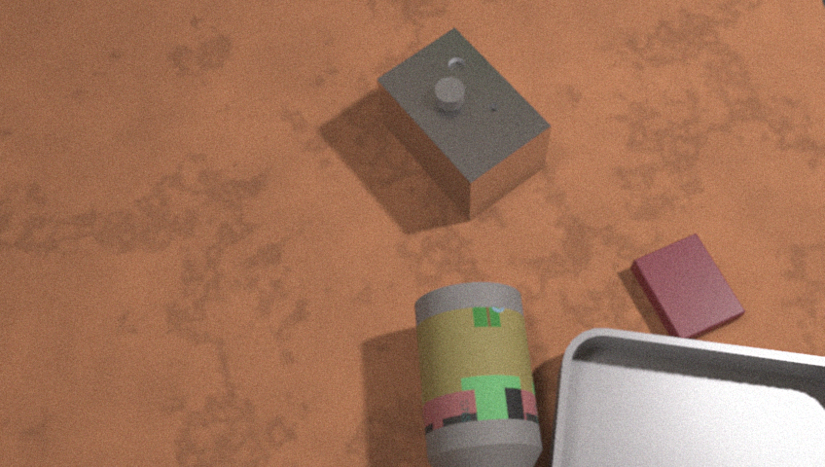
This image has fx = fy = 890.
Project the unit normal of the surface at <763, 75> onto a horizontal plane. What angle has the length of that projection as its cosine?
approx. 90 degrees
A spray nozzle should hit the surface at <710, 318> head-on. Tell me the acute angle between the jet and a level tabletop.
approx. 90 degrees
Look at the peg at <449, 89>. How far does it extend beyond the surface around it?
approx. 1.0cm
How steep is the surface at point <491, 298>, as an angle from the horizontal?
approx. 23 degrees
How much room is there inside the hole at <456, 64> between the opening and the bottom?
approx. 0.5cm
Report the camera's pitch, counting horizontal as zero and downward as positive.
approx. 66 degrees
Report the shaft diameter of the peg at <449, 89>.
approx. 1.9cm
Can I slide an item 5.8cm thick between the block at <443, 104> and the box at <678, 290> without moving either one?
yes
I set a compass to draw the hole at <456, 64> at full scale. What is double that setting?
approx. 1.1cm
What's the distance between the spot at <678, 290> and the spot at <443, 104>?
approx. 18.7cm
